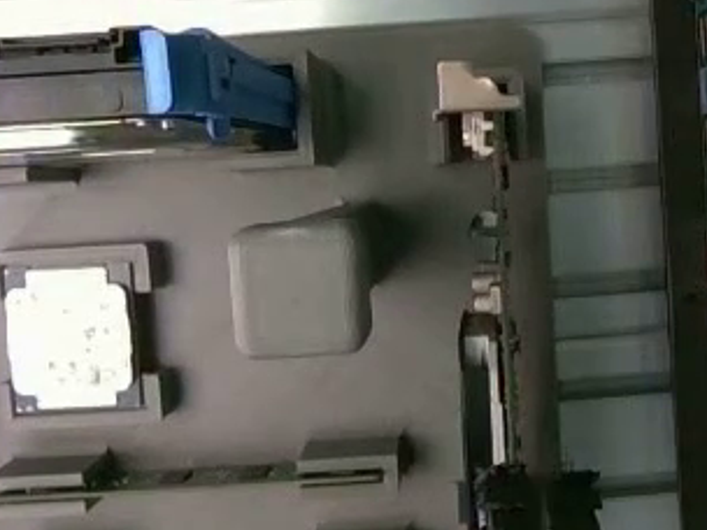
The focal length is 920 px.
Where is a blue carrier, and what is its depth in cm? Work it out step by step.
Pixel: (201, 82)
Edge pixels: (22, 41), (23, 152)
Apparent size = √((23 − 22)² + (152 − 41)²) = 111 px
Physical size ≈ 2.3 cm
Distance from the camera = focal length × physical size / apparent size = 920 × 2.3 / 111 = 19.1 cm
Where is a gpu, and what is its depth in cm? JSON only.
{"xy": [491, 366], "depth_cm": 26.6}
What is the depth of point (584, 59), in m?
0.34
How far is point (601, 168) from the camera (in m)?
0.34
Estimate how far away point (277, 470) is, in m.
0.33
